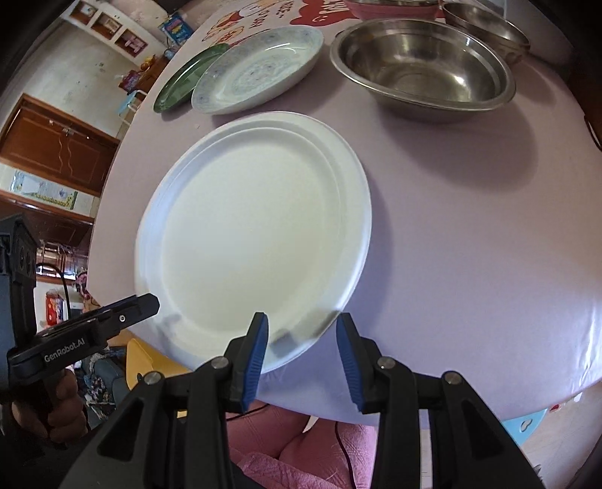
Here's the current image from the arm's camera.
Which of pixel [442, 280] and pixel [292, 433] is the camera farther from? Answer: Pixel [292, 433]
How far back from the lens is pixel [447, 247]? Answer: ~12.9 cm
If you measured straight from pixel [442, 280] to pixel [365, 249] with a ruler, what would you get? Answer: ~5.6 cm
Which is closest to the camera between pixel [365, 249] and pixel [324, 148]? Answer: Pixel [365, 249]
